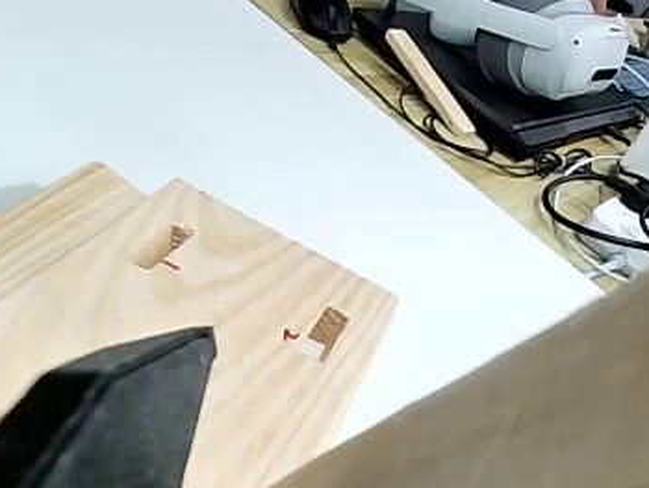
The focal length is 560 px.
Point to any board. (171, 281)
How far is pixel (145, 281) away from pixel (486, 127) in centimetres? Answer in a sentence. I'd say 38.9cm.
